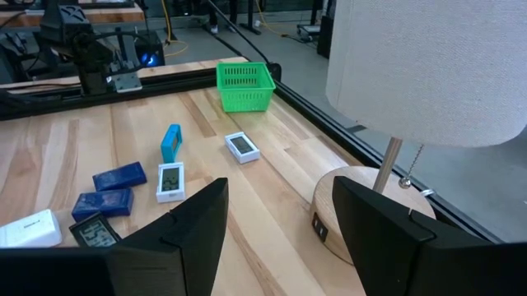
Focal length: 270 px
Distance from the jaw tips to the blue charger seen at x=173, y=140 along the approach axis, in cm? Approximately 29.5 cm.
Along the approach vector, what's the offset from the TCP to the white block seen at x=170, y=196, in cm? Something like 20.6 cm.
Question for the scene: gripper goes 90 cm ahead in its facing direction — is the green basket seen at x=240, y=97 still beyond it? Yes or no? no
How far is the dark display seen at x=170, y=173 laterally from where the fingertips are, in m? Maybe 0.139 m left.
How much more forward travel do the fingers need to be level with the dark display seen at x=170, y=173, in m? 0.243 m or so.
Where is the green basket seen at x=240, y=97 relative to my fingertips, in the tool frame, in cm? Shift 5.3 cm left, 3.9 cm down and 43.5 cm forward.
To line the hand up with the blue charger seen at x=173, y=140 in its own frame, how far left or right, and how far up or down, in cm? In the gripper's own frame, pointing the fingers straight at the blue charger seen at x=173, y=140 calls for a shift of 14.8 cm left and 8.0 cm down.
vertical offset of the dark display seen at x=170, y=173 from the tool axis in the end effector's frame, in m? For the arm to point straight at the dark display seen at x=170, y=173, its up/down shift in the end effector's frame is 0.111 m down.
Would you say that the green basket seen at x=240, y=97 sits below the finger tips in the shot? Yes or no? No.
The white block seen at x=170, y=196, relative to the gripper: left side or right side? The answer is left.
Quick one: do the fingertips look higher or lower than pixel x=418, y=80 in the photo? The fingertips are lower in the photo.
